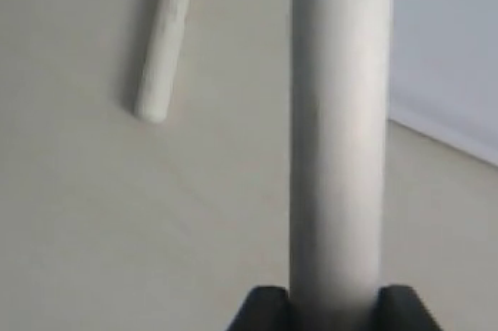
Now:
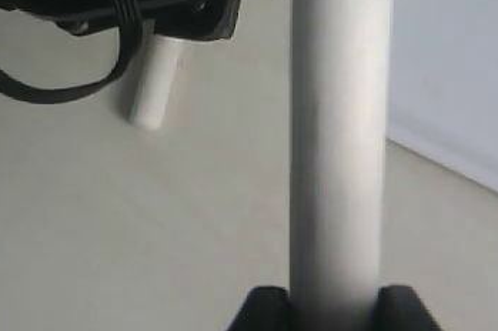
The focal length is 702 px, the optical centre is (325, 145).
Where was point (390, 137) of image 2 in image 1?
[395, 121]
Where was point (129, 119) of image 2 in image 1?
[133, 111]
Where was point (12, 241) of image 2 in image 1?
[21, 238]
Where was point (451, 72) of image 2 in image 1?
[454, 50]
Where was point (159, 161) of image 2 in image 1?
[164, 153]
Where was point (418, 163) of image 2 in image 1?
[424, 144]
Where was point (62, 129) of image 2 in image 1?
[66, 124]
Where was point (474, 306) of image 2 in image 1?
[486, 285]
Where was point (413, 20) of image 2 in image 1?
[413, 0]
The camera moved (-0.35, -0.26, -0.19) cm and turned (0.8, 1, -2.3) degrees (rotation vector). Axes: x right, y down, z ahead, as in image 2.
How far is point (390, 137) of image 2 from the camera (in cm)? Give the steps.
Match in image 1: (395, 121)
Lens distortion: small
With the camera's turn undone = (395, 121) rotated by (-0.8, -1, 2.3) degrees = (383, 133)
Shift in x = 383 - 390 = -7 px, too small to triangulate
Depth ~ 32.9 cm
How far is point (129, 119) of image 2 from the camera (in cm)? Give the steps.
Match in image 1: (133, 111)
Lens distortion: small
With the camera's turn undone = (133, 111) rotated by (-0.8, -1, 2.3) degrees = (121, 113)
Shift in x = 121 - 129 = -8 px, too small to triangulate
Depth ~ 32.9 cm
